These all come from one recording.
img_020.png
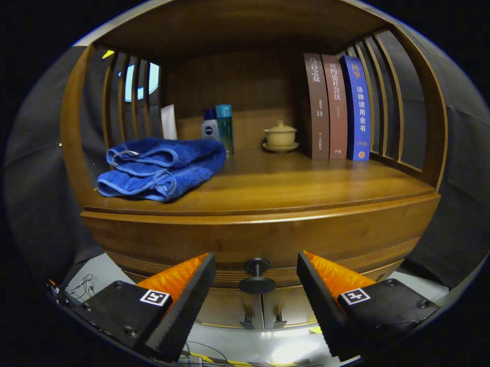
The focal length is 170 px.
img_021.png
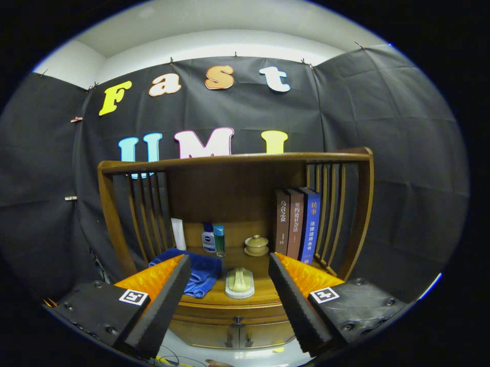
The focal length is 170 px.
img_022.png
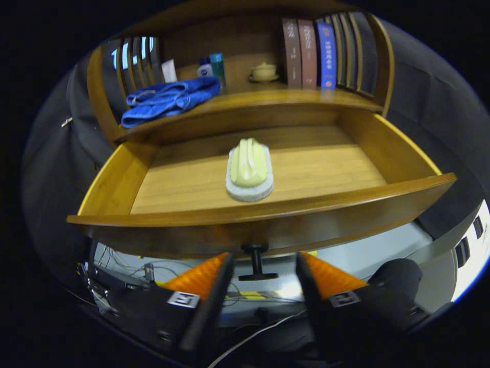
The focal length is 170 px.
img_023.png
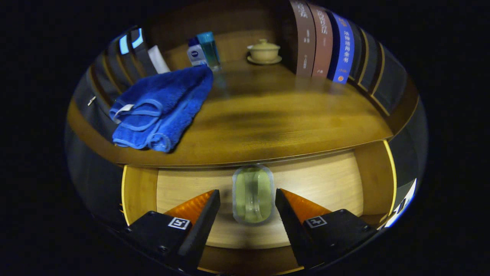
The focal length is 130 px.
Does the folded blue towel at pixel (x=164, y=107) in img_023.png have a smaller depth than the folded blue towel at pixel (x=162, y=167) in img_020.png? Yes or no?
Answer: yes
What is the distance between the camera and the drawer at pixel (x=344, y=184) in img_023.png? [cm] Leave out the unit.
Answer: 17.8
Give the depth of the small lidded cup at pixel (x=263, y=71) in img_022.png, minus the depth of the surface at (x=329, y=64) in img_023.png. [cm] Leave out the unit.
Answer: 19.9
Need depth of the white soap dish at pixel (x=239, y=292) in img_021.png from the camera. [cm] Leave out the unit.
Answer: 32.5
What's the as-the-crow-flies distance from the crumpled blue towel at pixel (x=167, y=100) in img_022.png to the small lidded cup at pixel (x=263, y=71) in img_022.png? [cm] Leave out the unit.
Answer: 29.3
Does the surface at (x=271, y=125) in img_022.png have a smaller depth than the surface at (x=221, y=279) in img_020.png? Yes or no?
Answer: no
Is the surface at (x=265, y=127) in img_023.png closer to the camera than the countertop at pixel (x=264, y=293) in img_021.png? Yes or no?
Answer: yes
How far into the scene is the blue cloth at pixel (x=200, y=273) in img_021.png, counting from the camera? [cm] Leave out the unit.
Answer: 36.7
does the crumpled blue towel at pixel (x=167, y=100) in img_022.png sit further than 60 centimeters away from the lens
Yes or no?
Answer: no
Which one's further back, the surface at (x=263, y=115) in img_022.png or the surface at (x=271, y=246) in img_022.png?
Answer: surface at (x=263, y=115) in img_022.png
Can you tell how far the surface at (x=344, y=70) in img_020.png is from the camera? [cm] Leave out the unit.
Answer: 23.6
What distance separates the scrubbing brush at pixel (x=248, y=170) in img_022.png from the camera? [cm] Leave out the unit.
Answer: 24.8
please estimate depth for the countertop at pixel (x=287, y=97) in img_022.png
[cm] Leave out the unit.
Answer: 26.0
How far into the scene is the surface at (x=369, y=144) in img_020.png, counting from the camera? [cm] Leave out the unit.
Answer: 28.2
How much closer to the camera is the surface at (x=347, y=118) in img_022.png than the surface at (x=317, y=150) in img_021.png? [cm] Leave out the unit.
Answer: 74.9
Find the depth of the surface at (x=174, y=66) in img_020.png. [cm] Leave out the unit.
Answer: 40.1
